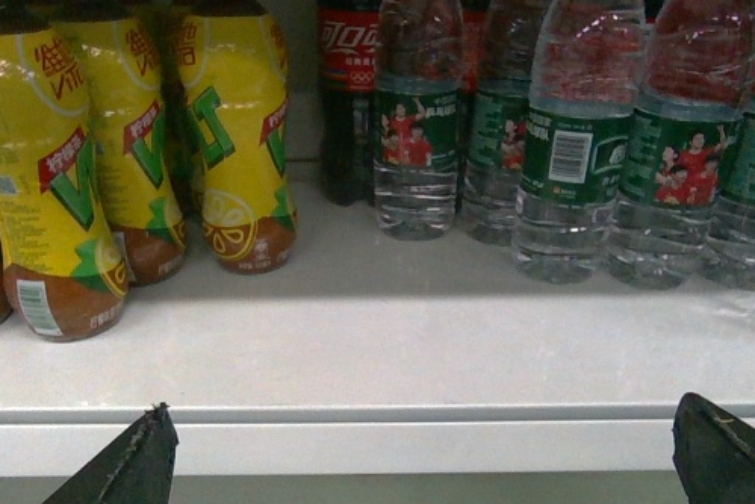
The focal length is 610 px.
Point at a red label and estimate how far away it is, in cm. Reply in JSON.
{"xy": [347, 32], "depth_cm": 45.4}
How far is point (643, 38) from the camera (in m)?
0.35
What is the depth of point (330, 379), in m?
0.33
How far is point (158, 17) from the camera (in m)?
0.37
